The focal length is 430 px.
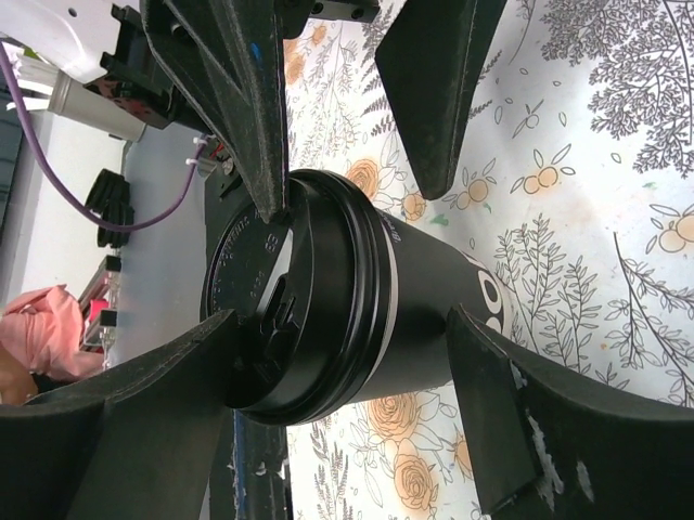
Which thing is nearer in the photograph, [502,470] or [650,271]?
[502,470]

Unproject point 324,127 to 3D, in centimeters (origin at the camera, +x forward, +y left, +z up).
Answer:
(34.7, 1.8, 11.2)

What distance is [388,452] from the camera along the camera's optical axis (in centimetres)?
23.9

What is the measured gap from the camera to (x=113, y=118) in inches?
32.46

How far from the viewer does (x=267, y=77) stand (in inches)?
4.55

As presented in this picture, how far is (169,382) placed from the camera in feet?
0.299

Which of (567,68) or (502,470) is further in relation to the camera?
(567,68)

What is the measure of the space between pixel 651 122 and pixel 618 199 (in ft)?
0.106

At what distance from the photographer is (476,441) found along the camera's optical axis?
0.384ft

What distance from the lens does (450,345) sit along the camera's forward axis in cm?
14.6

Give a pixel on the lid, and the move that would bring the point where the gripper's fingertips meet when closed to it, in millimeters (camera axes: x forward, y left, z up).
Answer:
[255, 294], offset (-7, 29, 9)

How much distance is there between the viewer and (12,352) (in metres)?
0.887

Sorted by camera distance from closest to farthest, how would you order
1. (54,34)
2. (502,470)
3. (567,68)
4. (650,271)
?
(502,470) < (650,271) < (567,68) < (54,34)

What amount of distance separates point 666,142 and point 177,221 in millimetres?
561

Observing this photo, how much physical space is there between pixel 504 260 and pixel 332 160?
0.171 m

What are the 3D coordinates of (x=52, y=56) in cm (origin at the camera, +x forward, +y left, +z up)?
(36.0, 25.2, 17.8)

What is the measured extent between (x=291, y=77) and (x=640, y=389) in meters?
0.374

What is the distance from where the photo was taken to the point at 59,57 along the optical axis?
1.177ft
